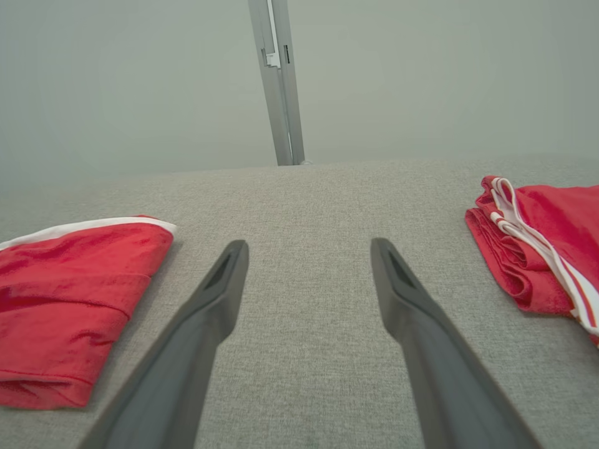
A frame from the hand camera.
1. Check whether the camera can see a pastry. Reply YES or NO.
NO
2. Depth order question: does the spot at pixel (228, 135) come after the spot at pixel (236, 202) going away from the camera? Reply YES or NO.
YES
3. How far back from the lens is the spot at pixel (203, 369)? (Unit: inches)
2.8 inches
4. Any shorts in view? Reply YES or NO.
YES
